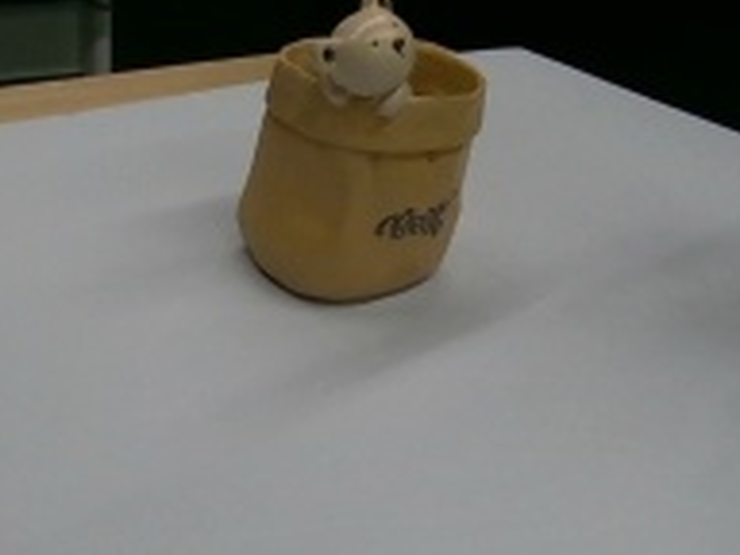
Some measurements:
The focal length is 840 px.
In the depth comparison of point <221, 233> and point <279, 383>, the closer one is point <279, 383>.
Along the optical axis, the cup seen at <360, 179> lies beyond point <275, 499> by 6.5 cm.
The range from the camera to point <360, 79> is 26.6 cm.
